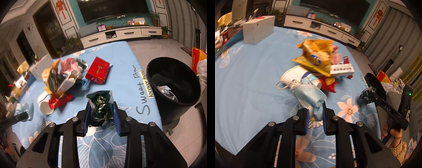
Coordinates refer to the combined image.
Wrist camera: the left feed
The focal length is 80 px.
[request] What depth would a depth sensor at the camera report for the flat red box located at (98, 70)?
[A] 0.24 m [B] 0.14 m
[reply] A
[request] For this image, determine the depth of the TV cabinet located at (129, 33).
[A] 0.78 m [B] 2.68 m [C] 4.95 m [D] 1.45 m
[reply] D
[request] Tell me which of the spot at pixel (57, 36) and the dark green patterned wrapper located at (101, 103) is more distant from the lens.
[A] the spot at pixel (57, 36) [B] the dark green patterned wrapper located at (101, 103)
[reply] A
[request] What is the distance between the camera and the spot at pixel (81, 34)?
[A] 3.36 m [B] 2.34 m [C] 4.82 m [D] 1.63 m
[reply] D
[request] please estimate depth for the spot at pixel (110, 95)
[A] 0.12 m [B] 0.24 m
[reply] A
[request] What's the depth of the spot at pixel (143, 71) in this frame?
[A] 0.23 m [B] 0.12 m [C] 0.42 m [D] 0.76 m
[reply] A
